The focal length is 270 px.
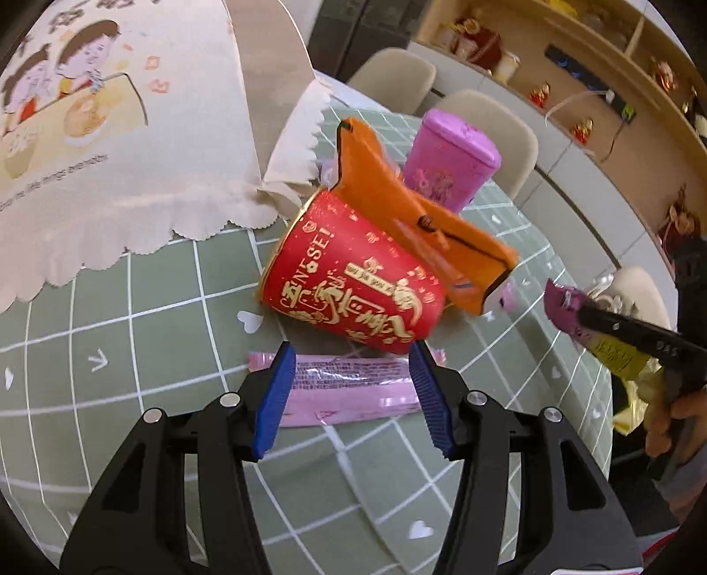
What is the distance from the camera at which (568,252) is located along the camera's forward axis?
30.45 inches

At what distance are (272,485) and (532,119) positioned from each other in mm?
1126

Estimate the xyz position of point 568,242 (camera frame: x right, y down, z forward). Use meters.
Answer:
(0.808, -0.150, 0.761)

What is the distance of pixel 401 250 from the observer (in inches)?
5.38

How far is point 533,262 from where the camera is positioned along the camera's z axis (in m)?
0.29

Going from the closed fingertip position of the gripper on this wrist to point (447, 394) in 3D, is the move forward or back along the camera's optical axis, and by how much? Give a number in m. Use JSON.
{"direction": "back", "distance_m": 0.052}

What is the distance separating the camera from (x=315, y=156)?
256mm

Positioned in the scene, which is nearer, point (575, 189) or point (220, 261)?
point (220, 261)

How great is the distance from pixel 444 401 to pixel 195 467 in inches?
4.53

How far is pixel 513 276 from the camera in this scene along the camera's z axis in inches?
10.11

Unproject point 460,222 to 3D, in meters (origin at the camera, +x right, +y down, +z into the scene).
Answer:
(0.061, -0.034, 0.141)

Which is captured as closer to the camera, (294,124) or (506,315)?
(506,315)

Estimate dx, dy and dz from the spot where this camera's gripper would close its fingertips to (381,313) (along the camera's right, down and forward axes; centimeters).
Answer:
(1.4, -2.1, -0.8)

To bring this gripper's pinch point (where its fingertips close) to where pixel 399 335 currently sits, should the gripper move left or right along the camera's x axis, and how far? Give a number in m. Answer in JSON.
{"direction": "right", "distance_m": 0.024}

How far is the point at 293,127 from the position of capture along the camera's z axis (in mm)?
261

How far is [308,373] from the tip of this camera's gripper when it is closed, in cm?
2.5

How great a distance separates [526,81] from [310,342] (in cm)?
139.6

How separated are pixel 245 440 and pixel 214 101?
0.20 meters

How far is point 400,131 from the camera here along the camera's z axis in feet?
1.26

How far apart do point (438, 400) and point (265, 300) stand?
8.5cm

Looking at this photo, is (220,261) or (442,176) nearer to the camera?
(220,261)

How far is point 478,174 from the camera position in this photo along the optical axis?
206mm

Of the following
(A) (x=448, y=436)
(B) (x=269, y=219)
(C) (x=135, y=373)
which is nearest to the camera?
(A) (x=448, y=436)

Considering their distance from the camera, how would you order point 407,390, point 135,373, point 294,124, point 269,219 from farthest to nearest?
point 294,124 → point 269,219 → point 407,390 → point 135,373

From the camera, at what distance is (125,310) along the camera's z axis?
11.7cm

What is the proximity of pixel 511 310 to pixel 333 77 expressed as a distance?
164.2 cm

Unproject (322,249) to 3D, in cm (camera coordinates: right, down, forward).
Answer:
(-1.2, -1.4, 11.4)
